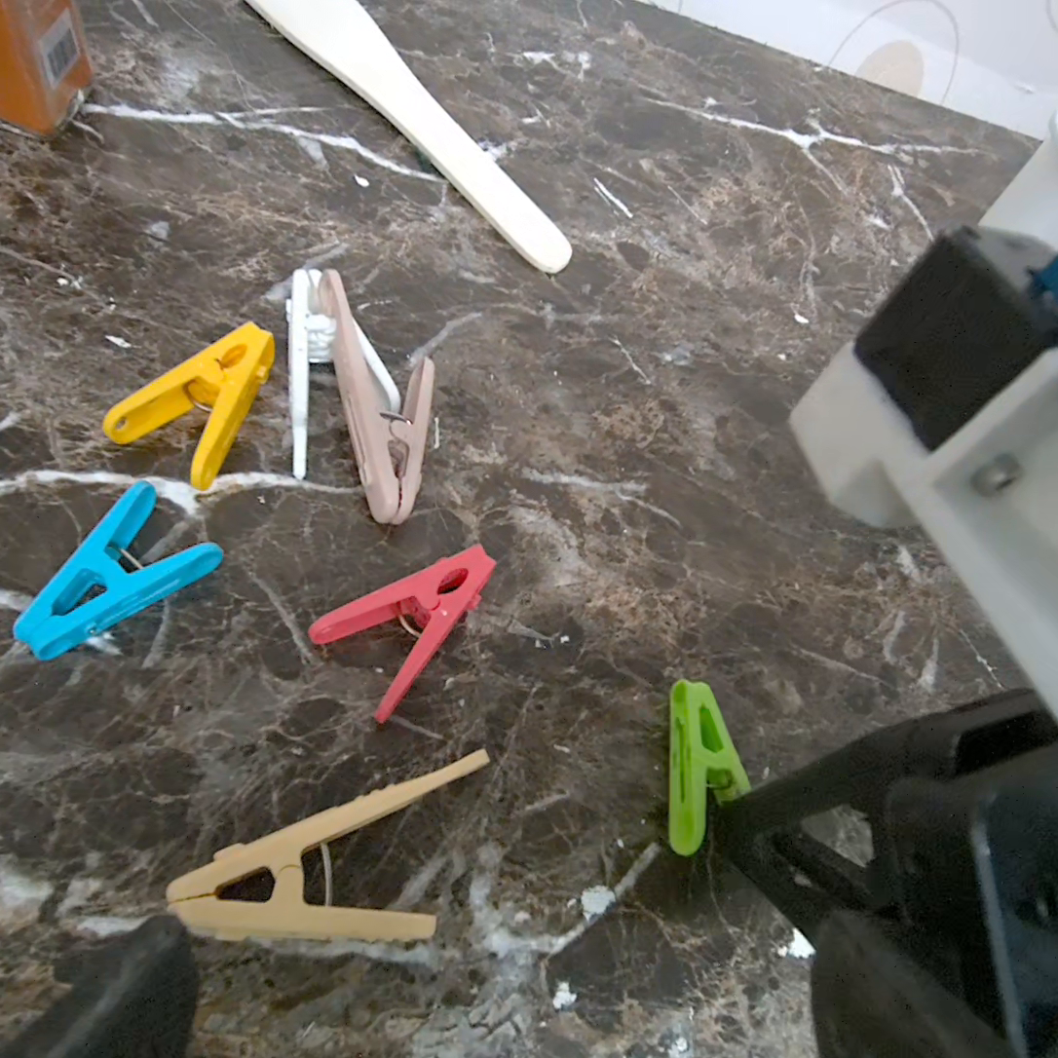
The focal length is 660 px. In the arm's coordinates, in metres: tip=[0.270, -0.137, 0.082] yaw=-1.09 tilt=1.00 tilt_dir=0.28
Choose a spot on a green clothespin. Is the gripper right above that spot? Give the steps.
Green clothespin: at (704, 761)
Going straight down, the gripper lands at: (410, 957)
Gap right in the image ≈ 0.080 m
Gap up in the image ≈ 0.046 m
Image right, in the arm's axes = (cos(yaw), sin(yaw)) = (cos(-1.09), sin(-1.09)) = (0.462, -0.887)
Image up, in the arm's axes = (-sin(yaw), cos(yaw)) = (0.887, 0.462)
Move = gap right × image right + gap up × image up = 0.080 × (0.462, -0.887) + 0.046 × (0.887, 0.462) = (0.078, -0.050) m
Goal = tip + move = (0.270, -0.137) + (0.078, -0.050) = (0.348, -0.187) m
Distance to move = √(0.078² + (-0.050)²) = 0.093 m
Lined up (within 0.02 m)? 0.093 ≥ 0.02, so no
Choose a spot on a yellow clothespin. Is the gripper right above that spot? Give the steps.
Yellow clothespin: at (217, 379)
Going straight down, the gripper lands at: (410, 957)
Gap right in the image ≈ -0.070 m
Gap up in the image ≈ 0.144 m
Image right, in the arm's axes = (cos(yaw), sin(yaw)) = (cos(-1.09), sin(-1.09)) = (0.462, -0.887)
Image up, in the arm's axes = (-sin(yaw), cos(yaw)) = (0.887, 0.462)
Move = gap right × image right + gap up × image up = -0.070 × (0.462, -0.887) + 0.144 × (0.887, 0.462) = (0.095, 0.129) m
Goal = tip + move = (0.270, -0.137) + (0.095, 0.129) = (0.365, -0.008) m
Distance to move = √(0.095² + 0.129²) = 0.160 m
Lined up (within 0.02 m)? 0.160 ≥ 0.02, so no
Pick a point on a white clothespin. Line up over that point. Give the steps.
White clothespin: at (308, 326)
Going straight down, the gripper lands at: (410, 957)
Gap right in the image ≈ -0.047 m
Gap up in the image ≈ 0.170 m
Image right, in the arm's axes = (cos(yaw), sin(yaw)) = (cos(-1.09), sin(-1.09)) = (0.462, -0.887)
Image up, in the arm's axes = (-sin(yaw), cos(yaw)) = (0.887, 0.462)
Move = gap right × image right + gap up × image up = -0.047 × (0.462, -0.887) + 0.170 × (0.887, 0.462) = (0.129, 0.120) m
Goal = tip + move = (0.270, -0.137) + (0.129, 0.120) = (0.399, -0.017) m
Distance to move = √(0.129² + 0.120²) = 0.176 m
Lined up before the move (within 0.02 m)? 0.176 ≥ 0.02, so no
